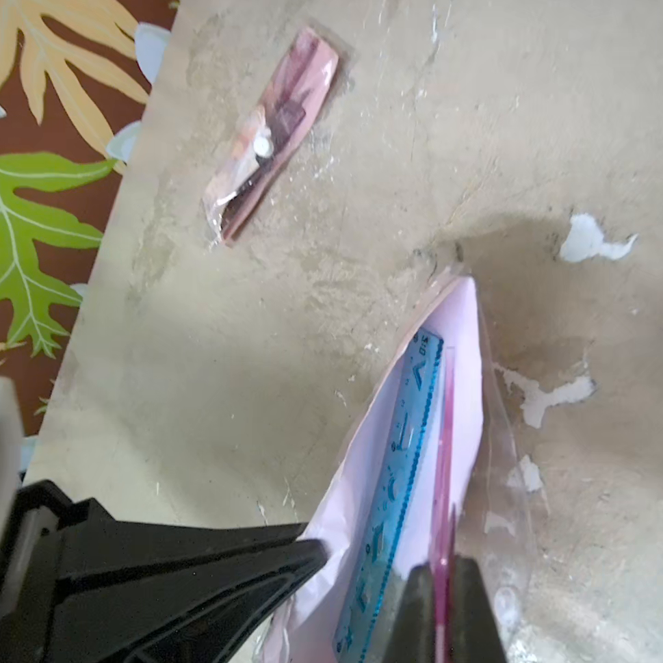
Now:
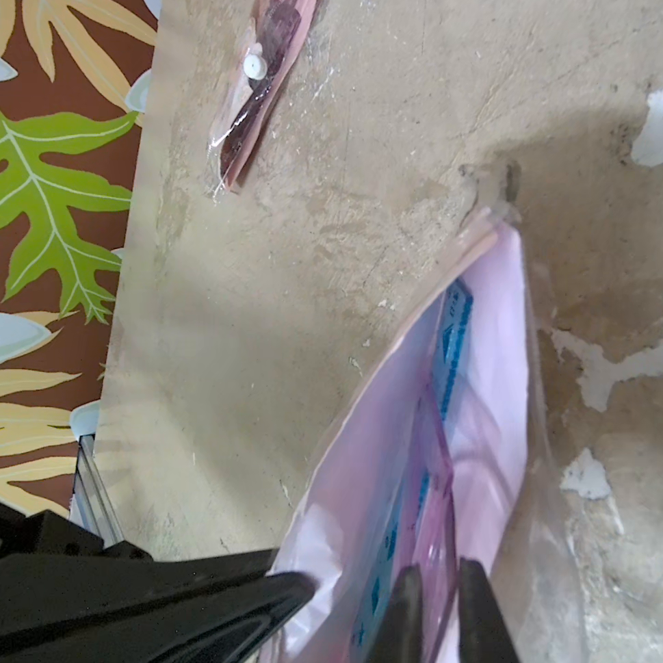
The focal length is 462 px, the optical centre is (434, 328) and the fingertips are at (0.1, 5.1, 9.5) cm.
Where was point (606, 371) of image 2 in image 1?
[541, 399]
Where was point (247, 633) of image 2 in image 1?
[274, 589]
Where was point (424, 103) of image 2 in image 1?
[411, 197]
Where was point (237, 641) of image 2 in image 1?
[265, 597]
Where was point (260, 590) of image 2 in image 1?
[291, 551]
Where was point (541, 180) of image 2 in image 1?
[497, 264]
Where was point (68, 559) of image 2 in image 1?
[135, 524]
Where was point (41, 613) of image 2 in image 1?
[124, 559]
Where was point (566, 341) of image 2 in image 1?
[514, 377]
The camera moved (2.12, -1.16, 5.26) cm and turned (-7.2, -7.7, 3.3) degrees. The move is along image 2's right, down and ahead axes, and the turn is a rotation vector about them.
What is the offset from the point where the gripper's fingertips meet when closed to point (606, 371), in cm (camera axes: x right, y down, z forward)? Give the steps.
In image 1: (541, 399)
Lens distortion: small, but non-square pixels can throw off triangulation
Depth ≈ 13.9 cm
Right of the camera = (x - centre x) * depth / focal length = (606 - 434) * 13.9 / 462 = 5.2 cm
Down from the camera = (y - centre y) * depth / focal length = (371 - 328) * 13.9 / 462 = 1.3 cm
Offset = (right, down, depth) - fingertips = (5.2, 1.3, 13.9) - (0.1, 5.1, 9.5) = (5.1, -3.8, 4.4) cm
Would the fingertips close on that exact spot? no
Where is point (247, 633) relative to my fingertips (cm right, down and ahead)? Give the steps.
In image 1: (274, 589)
Lens distortion: small
Without the rotation = (274, 589) rotated by (7.2, 7.7, -3.3) degrees = (360, 516)
Disparity in y = 516 - 633 = -117 px
Pixels from centre = 516 - 328 = 188 px
Depth = (focal length * move down - pixels from centre * move ahead) / disparity = (462 * (-1.16) - 188 * 5.26) / (-117) = (-535.92 - 988.88) / (-117) = -1524.8 / (-117) = 13.0 cm
Right of the camera ≈ -5.3 cm
Down from the camera ≈ 8.0 cm
Offset = (right, down, depth) - fingertips = (-5.3, 8.0, 13.0) - (0.1, 5.1, 9.5) = (-5.4, 2.9, 3.5) cm
Would the fingertips close on that exact spot? no
